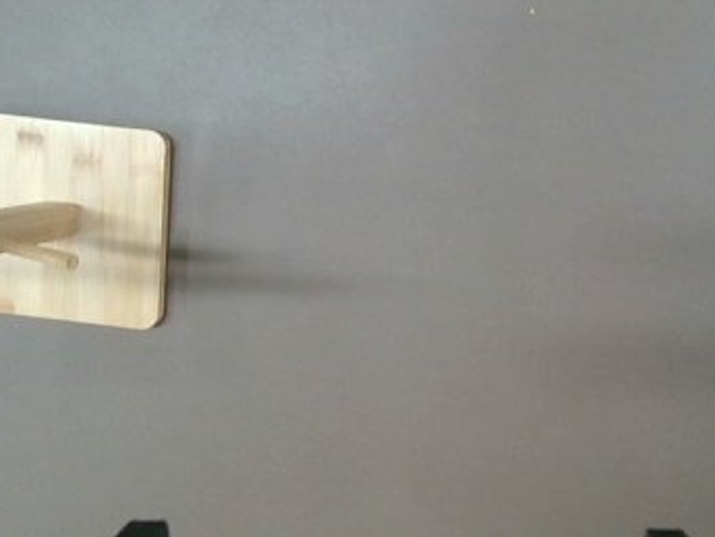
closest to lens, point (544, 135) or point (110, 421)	point (544, 135)
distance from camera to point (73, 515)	28.6 inches
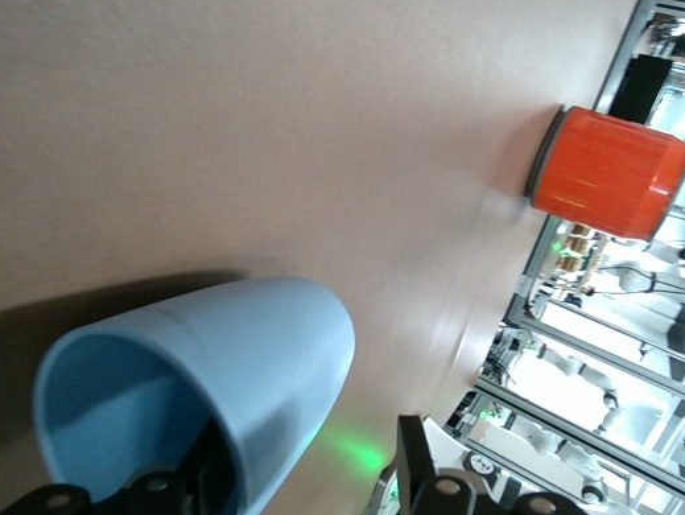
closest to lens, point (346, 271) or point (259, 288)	point (259, 288)
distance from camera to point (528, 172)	31.4 inches
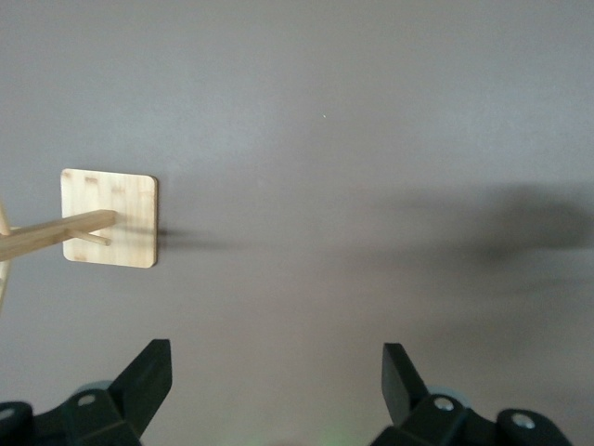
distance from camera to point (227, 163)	23.6 inches
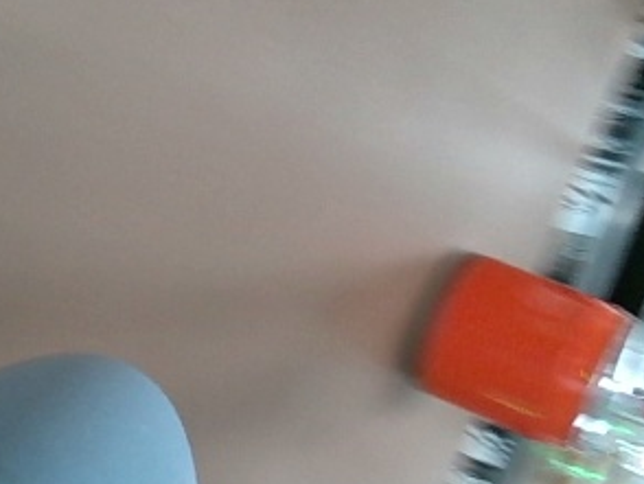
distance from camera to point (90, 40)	15.9 inches
